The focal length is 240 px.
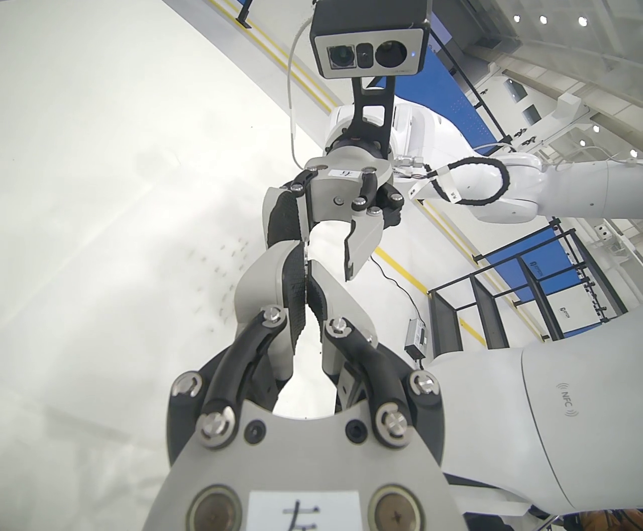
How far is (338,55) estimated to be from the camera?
0.14 m

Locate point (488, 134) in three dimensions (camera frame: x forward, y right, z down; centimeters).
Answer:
(255.1, 195.0, -145.9)

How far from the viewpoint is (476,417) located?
32.2 cm

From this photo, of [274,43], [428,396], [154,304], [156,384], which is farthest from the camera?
[274,43]

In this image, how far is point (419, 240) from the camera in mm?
2742

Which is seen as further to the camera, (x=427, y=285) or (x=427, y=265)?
(x=427, y=265)

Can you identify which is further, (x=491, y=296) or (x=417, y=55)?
(x=491, y=296)

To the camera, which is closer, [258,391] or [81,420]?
[258,391]

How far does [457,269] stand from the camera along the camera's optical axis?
3178 millimetres

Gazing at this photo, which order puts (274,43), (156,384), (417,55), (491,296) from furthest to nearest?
(274,43) > (491,296) > (156,384) > (417,55)

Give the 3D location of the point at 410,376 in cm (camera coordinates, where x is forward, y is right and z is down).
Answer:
(7.8, 3.2, 3.6)

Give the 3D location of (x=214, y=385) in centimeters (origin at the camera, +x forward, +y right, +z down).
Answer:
(6.9, -2.9, 3.5)

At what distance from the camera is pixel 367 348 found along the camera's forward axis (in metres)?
0.09

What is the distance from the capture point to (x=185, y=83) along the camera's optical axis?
0.36 m

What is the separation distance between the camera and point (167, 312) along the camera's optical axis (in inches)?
8.41

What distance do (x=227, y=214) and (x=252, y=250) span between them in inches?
2.21

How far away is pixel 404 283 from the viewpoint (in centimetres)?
203.6

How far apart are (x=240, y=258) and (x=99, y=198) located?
146 millimetres

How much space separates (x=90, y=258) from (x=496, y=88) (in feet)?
21.75

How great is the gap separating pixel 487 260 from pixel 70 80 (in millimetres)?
4678

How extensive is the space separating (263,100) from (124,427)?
57.6 centimetres

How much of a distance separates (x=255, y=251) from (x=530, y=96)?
671.4cm

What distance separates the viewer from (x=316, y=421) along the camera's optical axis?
0.06 m
